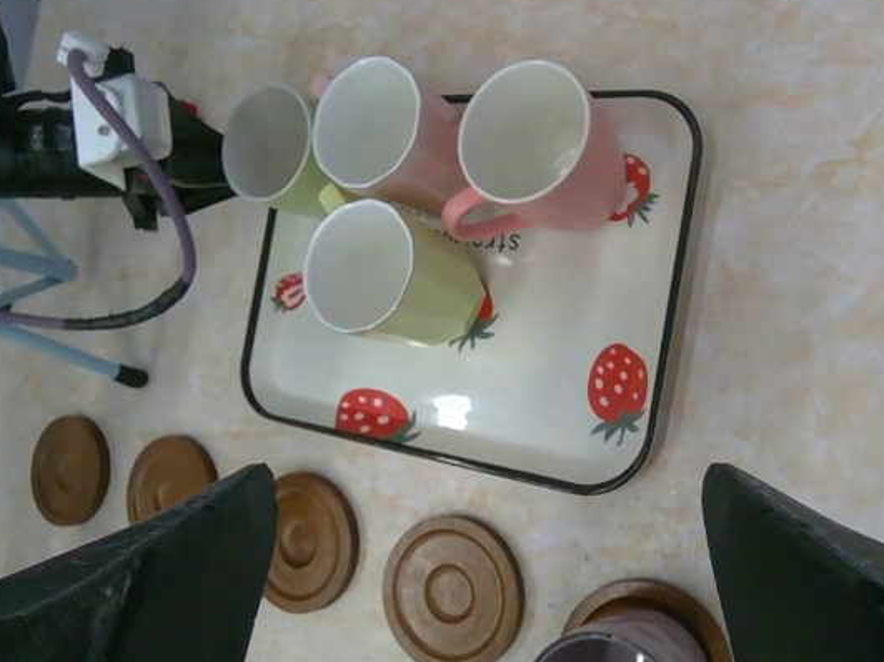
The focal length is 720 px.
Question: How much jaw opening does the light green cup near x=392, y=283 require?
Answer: 7.0 cm

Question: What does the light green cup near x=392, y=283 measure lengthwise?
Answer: 12.0 cm

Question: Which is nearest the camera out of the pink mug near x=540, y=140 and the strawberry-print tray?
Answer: The pink mug

